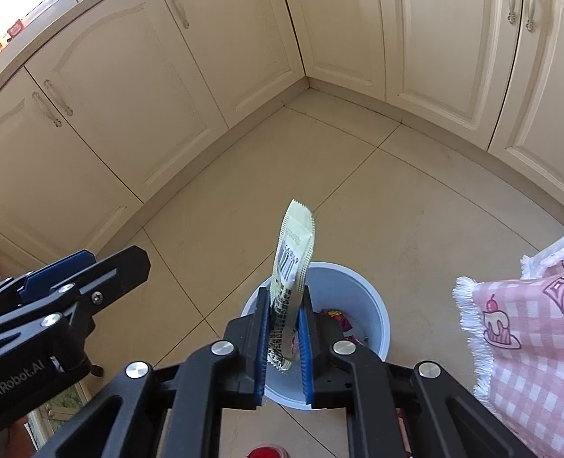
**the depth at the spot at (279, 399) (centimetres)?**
36.2 centimetres.

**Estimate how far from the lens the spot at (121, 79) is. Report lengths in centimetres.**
62.0 centimetres.

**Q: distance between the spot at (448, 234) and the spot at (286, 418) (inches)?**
25.5 inches.

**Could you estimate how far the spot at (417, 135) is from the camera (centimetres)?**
88.4 centimetres.

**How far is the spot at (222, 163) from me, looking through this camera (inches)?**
41.1 inches.

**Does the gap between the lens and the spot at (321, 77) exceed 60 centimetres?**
Yep.

